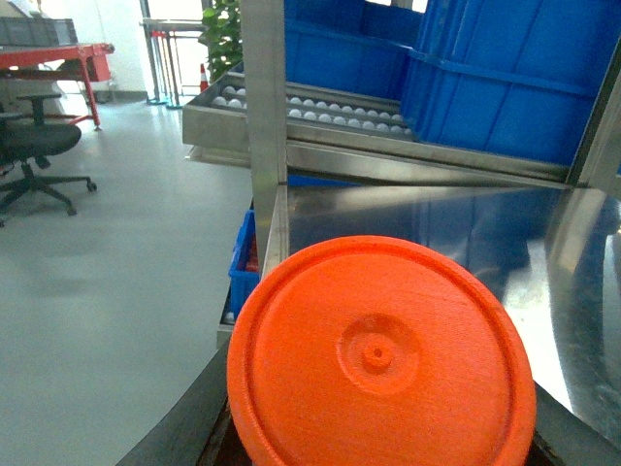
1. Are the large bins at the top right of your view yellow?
No, they're blue.
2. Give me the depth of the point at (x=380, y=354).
2.5 inches
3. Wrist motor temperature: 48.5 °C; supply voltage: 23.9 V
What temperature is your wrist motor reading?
My wrist motor is reading 48.5 °C.
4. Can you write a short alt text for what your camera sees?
A round orange object held in front of a shiny metal surface in an industrial workspace with a grey floor.
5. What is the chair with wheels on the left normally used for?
Sitting on
